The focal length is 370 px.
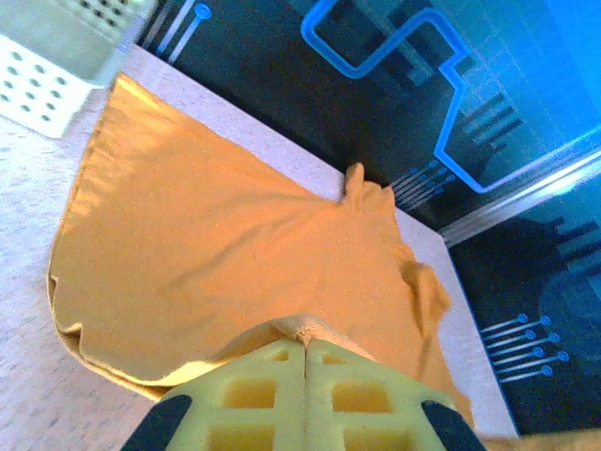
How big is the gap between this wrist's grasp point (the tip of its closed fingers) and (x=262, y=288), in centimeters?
32.9

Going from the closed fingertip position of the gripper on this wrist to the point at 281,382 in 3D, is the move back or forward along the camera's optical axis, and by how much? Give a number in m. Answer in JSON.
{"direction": "back", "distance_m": 0.025}

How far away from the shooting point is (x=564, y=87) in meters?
0.636

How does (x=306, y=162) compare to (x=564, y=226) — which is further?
(x=564, y=226)

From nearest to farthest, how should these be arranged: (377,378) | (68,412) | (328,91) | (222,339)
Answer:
(377,378), (68,412), (222,339), (328,91)

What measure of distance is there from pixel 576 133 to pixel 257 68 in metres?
0.651

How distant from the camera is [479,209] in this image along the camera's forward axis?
35.72 inches

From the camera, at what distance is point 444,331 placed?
0.696 m

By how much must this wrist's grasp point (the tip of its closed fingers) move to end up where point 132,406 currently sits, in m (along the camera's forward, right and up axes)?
(0.177, -0.126, -0.101)

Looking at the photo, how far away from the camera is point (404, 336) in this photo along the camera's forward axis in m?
0.580

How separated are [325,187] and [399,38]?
10.11 inches

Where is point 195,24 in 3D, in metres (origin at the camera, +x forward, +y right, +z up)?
(0.480, -0.139, 0.265)

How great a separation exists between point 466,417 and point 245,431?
2.172 feet

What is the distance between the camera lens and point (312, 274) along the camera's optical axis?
1.623ft

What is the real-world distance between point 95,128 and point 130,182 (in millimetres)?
69

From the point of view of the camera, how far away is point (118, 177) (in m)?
0.358

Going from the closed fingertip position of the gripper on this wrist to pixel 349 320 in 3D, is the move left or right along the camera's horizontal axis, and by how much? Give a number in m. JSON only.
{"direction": "right", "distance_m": 0.067}

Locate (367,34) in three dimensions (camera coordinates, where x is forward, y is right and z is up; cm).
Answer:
(51.9, 9.6, 27.3)

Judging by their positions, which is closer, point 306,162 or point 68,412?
point 68,412

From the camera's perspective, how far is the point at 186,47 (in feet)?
1.653

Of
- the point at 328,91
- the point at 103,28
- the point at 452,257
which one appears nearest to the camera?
the point at 103,28

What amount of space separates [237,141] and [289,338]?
1.553 feet

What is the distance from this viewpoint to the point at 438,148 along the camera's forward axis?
0.724 metres

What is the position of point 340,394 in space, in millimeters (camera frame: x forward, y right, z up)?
(70, 8, -33)

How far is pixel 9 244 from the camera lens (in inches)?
10.46

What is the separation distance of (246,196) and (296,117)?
0.725ft

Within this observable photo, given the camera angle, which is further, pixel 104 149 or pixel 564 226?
pixel 564 226
